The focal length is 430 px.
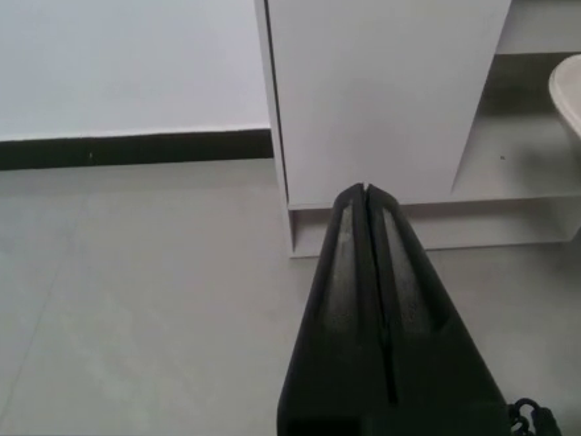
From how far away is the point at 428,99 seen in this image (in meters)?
0.535

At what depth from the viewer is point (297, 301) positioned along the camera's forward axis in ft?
2.494

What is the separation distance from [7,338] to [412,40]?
2.574 feet

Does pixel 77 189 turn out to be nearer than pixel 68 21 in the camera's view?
No

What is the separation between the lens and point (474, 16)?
452 mm

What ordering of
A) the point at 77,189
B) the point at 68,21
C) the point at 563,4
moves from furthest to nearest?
1. the point at 77,189
2. the point at 68,21
3. the point at 563,4

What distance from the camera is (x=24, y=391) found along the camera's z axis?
0.702 meters

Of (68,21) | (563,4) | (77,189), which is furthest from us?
(77,189)

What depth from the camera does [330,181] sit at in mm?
642

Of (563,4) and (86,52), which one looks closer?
(563,4)

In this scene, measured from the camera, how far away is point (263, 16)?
0.448 m

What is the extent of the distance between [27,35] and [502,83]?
854 mm

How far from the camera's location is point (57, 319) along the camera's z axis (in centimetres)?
77.3

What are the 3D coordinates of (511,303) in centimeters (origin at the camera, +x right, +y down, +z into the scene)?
(39.6, 15.2, 73.4)

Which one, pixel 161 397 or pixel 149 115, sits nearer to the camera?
pixel 161 397

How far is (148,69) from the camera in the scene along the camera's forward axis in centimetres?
81.5

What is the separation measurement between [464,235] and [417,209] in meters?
0.102

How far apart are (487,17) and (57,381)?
0.796m

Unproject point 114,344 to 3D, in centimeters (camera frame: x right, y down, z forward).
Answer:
(-28.9, 20.9, 73.9)

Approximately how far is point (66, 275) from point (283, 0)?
642 mm

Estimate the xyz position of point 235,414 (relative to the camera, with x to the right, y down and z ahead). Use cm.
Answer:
(-8.0, 29.4, 65.3)

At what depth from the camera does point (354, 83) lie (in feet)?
1.696

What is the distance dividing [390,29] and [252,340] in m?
0.517
